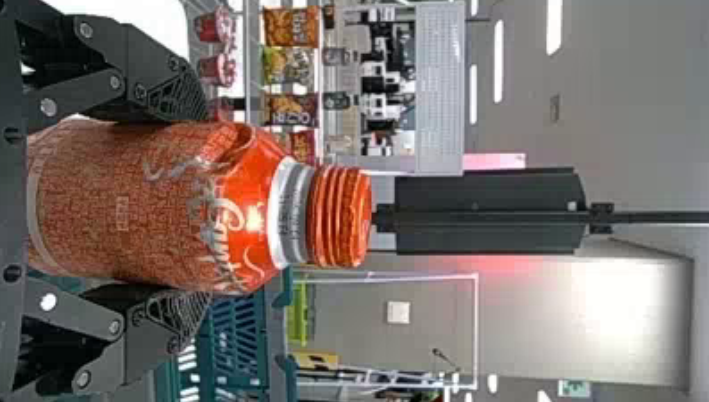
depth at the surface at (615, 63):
298 centimetres
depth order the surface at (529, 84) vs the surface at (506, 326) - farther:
the surface at (529, 84)
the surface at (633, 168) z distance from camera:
268 centimetres
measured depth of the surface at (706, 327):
197 centimetres
